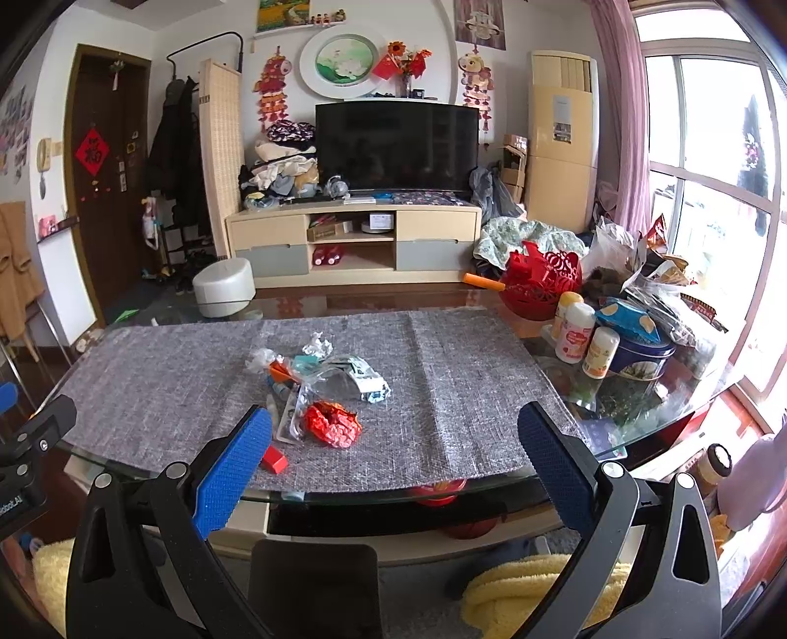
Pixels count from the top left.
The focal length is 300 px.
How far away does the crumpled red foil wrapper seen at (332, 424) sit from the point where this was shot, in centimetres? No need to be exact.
34 centimetres
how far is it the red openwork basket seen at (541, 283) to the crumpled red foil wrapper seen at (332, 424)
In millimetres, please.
484 millimetres
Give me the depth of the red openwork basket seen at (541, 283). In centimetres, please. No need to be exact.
57 centimetres
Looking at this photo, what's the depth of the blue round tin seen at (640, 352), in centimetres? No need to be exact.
40 centimetres
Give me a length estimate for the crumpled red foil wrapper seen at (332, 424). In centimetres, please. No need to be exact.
7 centimetres
